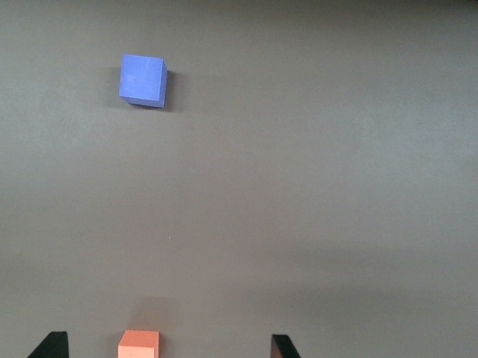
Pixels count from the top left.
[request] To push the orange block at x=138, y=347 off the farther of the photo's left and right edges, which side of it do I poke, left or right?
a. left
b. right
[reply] a
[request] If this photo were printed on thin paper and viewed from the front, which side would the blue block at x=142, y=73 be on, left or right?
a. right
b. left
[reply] b
